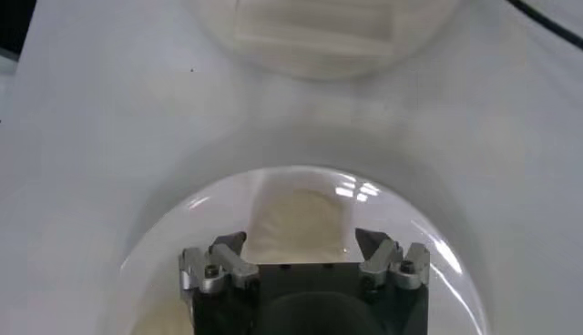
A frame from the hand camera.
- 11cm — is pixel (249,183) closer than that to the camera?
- no
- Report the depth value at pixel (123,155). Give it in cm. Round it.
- around 28cm
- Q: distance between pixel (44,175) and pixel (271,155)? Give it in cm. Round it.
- around 21cm
